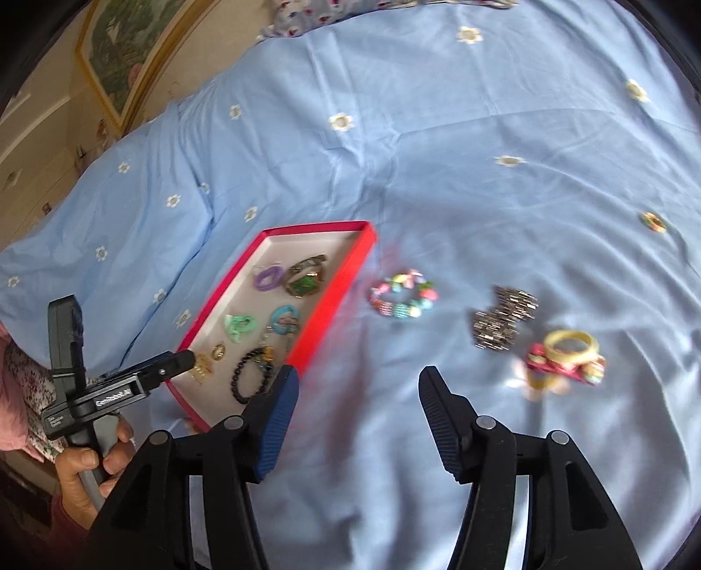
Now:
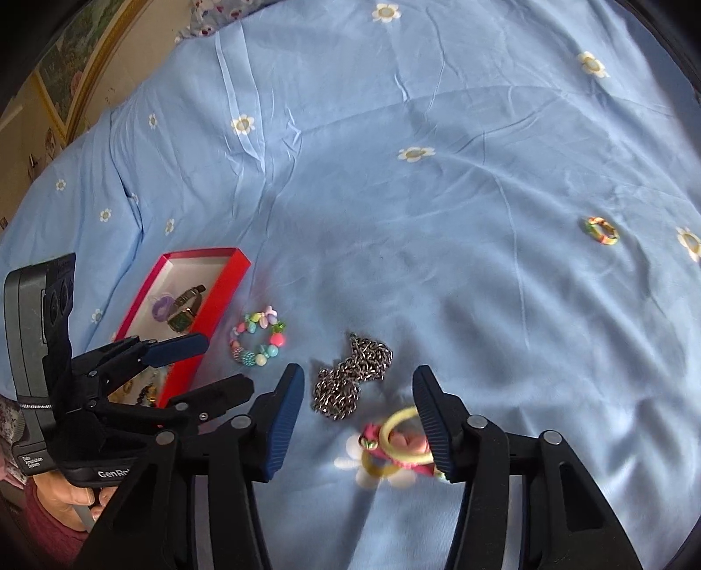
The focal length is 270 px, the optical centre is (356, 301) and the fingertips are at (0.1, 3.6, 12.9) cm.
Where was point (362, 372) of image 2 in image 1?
[515, 313]
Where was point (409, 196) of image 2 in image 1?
[517, 192]
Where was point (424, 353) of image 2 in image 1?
[558, 298]
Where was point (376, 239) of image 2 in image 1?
[502, 220]
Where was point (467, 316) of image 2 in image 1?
[581, 274]
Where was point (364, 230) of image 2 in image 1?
[492, 214]
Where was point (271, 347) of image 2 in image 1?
[424, 300]
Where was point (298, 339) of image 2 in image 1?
[448, 293]
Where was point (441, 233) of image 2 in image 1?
[550, 219]
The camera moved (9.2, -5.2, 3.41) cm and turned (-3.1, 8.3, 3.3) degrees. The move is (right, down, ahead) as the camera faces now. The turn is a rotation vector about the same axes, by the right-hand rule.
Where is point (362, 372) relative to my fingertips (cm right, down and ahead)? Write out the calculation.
In image 1: (515, 313)
Lens distortion: too large to triangulate
Depth ≈ 16.6 cm
Right of the camera = (x − centre x) × depth / focal length = (362 − 356) × 16.6 / 270 = 0.4 cm
Down from the camera = (y − centre y) × depth / focal length = (372 − 301) × 16.6 / 270 = 4.4 cm
Offset = (right, down, depth) − fingertips = (0.4, 4.4, 16.6) − (0.1, 3.6, 12.9) = (0.3, 0.8, 3.7) cm
If I closed now, would that point be between the fingertips? no
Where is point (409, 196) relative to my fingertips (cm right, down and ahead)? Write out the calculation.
In image 1: (517, 192)
Lens distortion: too large to triangulate
Depth ≈ 23.9 cm
Right of the camera ≈ 5.1 cm
Down from the camera ≈ -9.9 cm
Offset = (right, down, depth) − fingertips = (5.1, -9.9, 23.9) − (0.1, 3.6, 12.9) = (5.0, -13.5, 11.0) cm
If I closed now, would that point be between the fingertips? no
